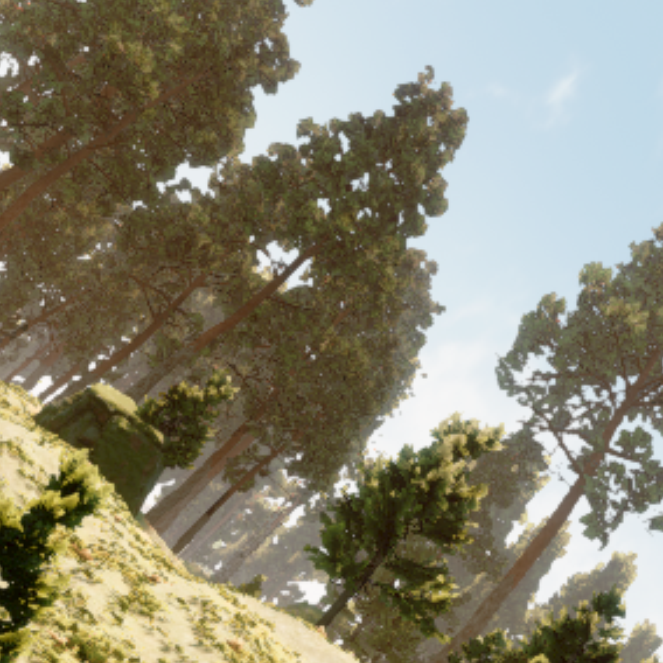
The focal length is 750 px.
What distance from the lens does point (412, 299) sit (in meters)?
81.3

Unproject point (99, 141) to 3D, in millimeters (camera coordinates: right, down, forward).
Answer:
(-12696, -10202, 49387)

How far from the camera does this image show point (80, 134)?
4697cm

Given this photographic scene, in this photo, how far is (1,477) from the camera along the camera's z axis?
18.7 metres

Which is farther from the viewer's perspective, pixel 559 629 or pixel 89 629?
pixel 559 629

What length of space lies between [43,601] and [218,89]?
47085 mm

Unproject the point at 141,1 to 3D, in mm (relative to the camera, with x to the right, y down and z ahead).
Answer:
(-10712, -19184, 53386)

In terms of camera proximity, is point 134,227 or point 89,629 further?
point 134,227

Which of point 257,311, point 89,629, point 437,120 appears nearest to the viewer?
point 89,629

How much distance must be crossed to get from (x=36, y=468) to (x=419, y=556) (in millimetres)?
38691

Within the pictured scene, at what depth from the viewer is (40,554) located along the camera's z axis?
8101 mm

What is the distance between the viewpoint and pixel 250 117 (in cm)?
5590

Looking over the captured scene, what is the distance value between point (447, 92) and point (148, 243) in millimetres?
21605

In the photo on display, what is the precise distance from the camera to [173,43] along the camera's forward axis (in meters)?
48.1

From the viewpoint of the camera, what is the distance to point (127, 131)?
51.9 m

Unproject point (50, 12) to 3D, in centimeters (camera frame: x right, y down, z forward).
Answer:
(-1585, -1799, 5307)

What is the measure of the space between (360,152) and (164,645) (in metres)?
35.1

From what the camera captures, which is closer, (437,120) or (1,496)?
(1,496)

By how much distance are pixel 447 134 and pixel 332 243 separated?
13.0m

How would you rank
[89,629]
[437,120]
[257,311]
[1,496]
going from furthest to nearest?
[437,120]
[257,311]
[89,629]
[1,496]

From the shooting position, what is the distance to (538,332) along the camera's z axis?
59.9 m

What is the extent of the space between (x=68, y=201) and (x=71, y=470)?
54611 mm

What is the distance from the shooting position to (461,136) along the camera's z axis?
5011 cm
